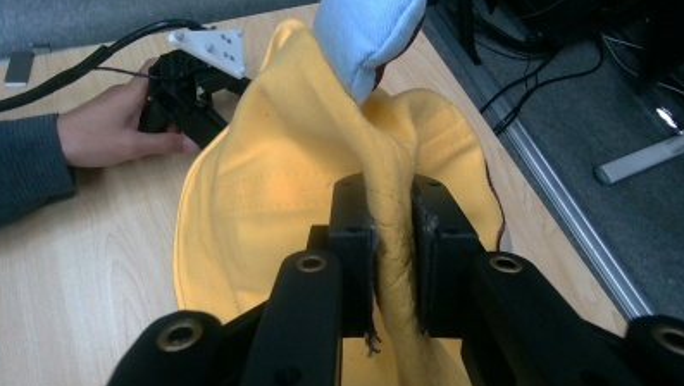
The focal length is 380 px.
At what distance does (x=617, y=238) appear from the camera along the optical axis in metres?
1.19

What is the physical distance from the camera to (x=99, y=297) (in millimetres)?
351

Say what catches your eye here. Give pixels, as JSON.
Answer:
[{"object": "hat", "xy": [269, 181]}, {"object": "blue ball", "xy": [369, 26]}]

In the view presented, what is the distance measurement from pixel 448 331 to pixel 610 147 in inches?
63.68

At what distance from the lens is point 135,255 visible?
1.217ft

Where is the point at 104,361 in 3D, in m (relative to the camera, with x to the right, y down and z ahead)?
(-0.208, 0.147, 0.331)

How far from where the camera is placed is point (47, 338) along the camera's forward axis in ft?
1.09

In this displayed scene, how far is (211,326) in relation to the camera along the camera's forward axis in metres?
0.06

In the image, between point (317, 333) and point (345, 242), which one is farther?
point (345, 242)

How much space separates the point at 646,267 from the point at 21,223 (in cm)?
152.3

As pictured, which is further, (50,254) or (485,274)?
(50,254)

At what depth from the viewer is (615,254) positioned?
116.8 cm

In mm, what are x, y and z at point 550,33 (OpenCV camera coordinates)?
(830, -635, 1459)

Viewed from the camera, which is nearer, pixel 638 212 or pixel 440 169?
pixel 440 169

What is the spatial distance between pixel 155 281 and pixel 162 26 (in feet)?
0.78

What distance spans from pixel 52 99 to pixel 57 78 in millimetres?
87

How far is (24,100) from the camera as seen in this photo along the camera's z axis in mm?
375

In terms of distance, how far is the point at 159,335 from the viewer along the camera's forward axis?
0.06m
